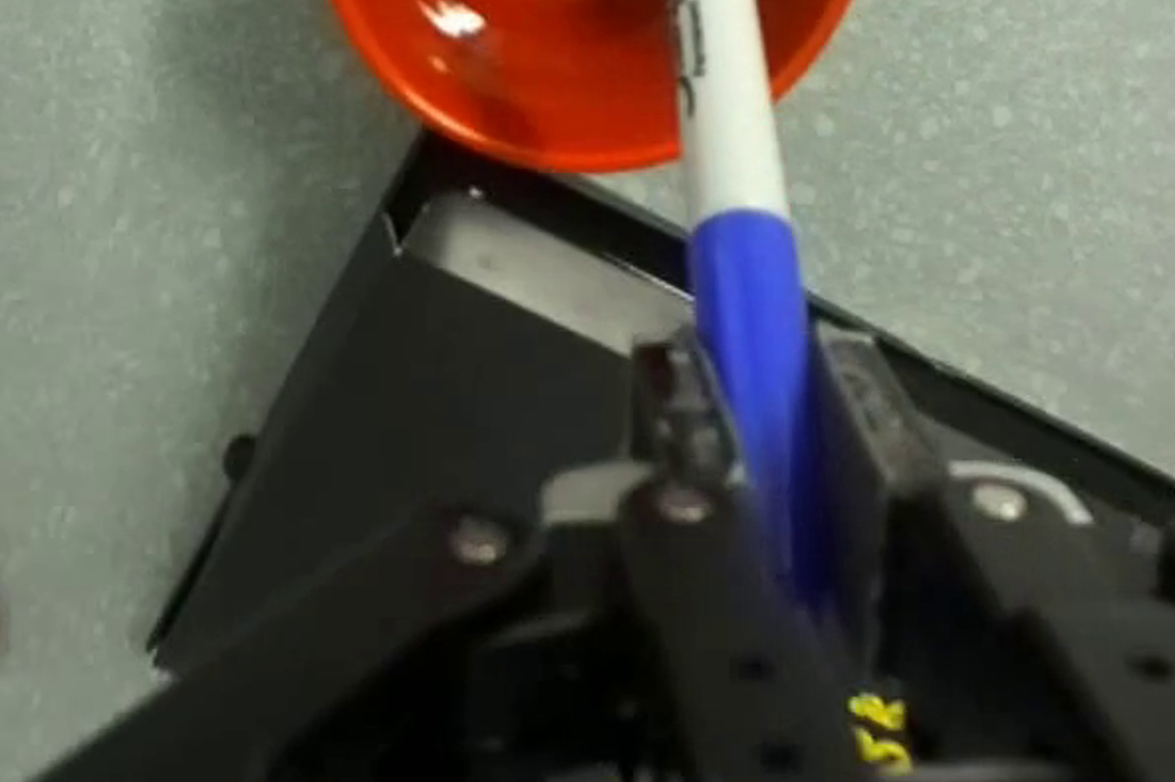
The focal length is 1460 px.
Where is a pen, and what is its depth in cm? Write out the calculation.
Location: (743, 249)
Edge pixels: (687, 187), (783, 171)
Apparent size = √((783 − 687)² + (187 − 171)²) = 97 px
Physical size ≈ 1.2 cm
Depth = focal length × physical size ÷ apparent size = 1460 × 1.2 ÷ 97 = 18.1 cm
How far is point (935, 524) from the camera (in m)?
0.125
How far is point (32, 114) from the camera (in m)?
0.337
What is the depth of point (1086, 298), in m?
0.343
